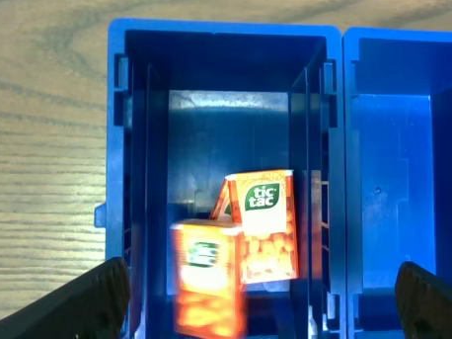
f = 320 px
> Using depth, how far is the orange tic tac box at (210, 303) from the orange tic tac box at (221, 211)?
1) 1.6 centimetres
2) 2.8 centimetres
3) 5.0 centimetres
3
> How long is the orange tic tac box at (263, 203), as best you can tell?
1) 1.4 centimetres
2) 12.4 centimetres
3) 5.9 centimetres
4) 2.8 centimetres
3
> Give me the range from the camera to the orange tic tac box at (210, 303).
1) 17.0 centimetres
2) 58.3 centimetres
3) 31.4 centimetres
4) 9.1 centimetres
1
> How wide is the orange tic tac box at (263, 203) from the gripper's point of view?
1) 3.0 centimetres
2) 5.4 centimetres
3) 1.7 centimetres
1
